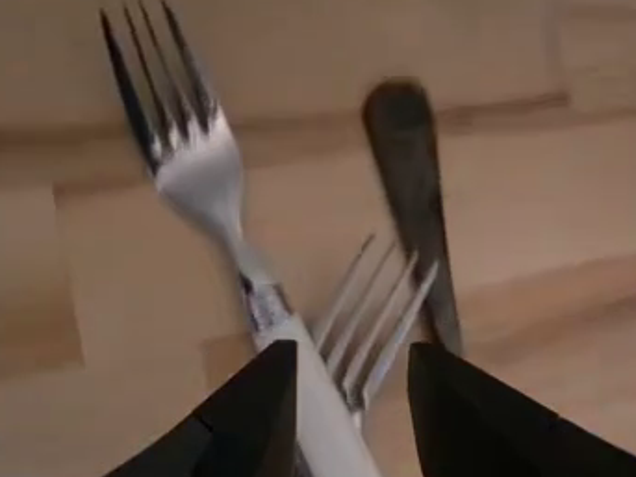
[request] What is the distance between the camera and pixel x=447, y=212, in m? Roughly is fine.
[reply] 0.18 meters
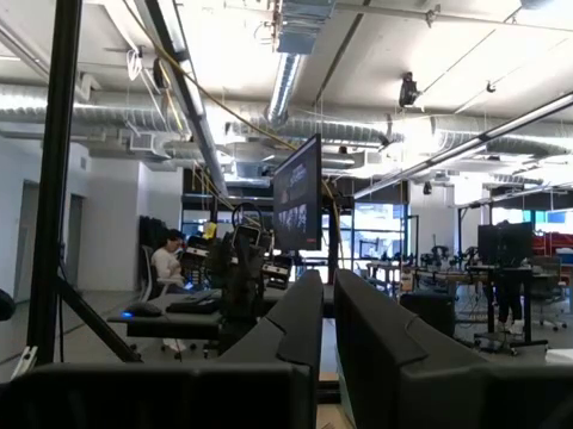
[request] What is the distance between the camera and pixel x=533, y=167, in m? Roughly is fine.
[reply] 5.04 meters
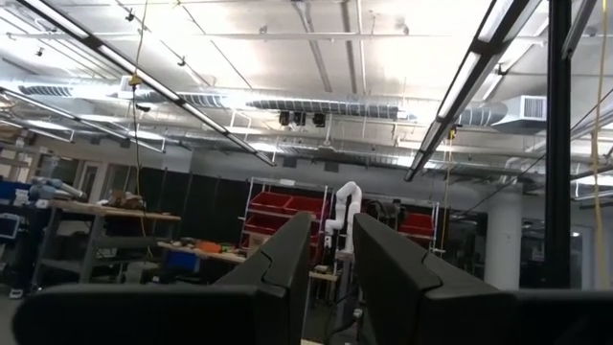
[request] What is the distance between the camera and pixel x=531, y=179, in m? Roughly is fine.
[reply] 3.74 meters
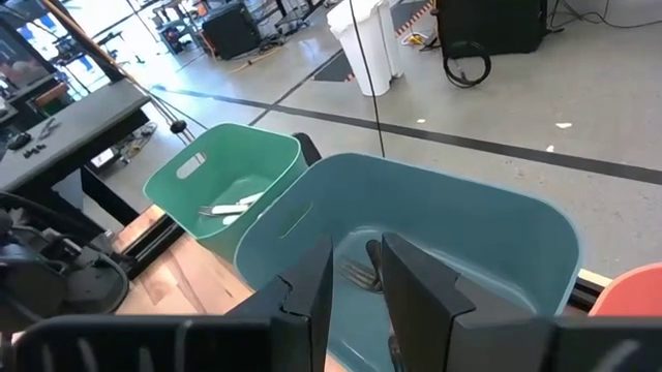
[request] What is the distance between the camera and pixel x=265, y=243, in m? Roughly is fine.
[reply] 0.38 meters
